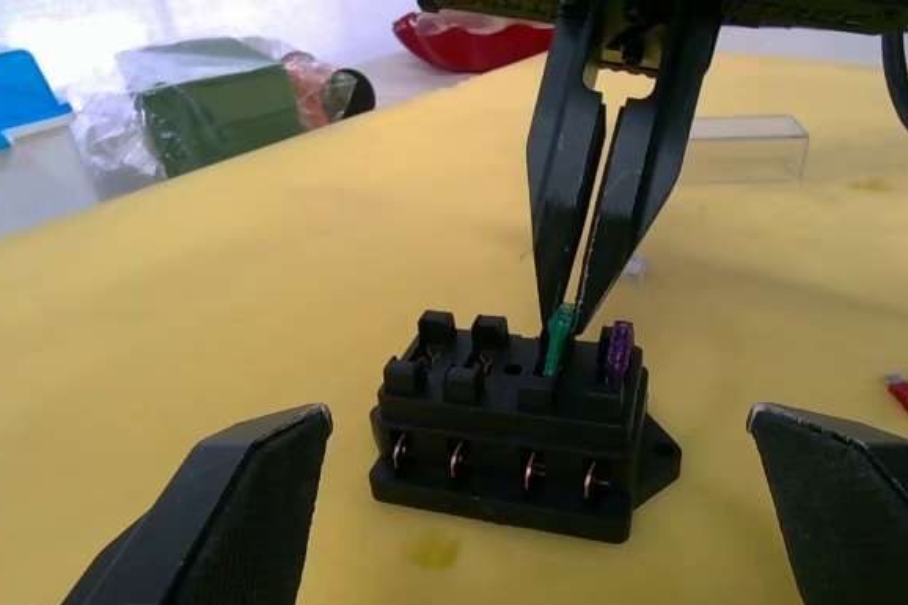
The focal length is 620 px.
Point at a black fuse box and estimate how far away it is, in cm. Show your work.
Position in the image: (484, 439)
Edge pixels: (379, 395), (679, 448)
Span in pixels = sqrt((679 - 379)^2 + (448 - 395)^2) = 305 px
Real span: about 7.6 cm
Depth = focal length * real span / span in pixels = 620 * 7.6 / 305 = 15.4 cm
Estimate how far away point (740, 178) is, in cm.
30.9
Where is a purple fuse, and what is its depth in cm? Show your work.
Position in the image: (619, 346)
Edge pixels: (612, 384), (625, 322)
Span in pixels = sqrt((625 - 612)^2 + (384 - 322)^2) = 63 px
Real span: about 1.4 cm
Depth = focal length * real span / span in pixels = 620 * 1.4 / 63 = 13.8 cm
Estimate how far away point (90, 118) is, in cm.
43.9
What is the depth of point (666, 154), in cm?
13.0
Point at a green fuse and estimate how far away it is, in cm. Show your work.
Position in the image: (561, 326)
Edge pixels: (545, 374), (568, 303)
Span in pixels = sqrt((568 - 545)^2 + (374 - 303)^2) = 75 px
Real span: about 1.8 cm
Depth = focal length * real span / span in pixels = 620 * 1.8 / 75 = 14.9 cm
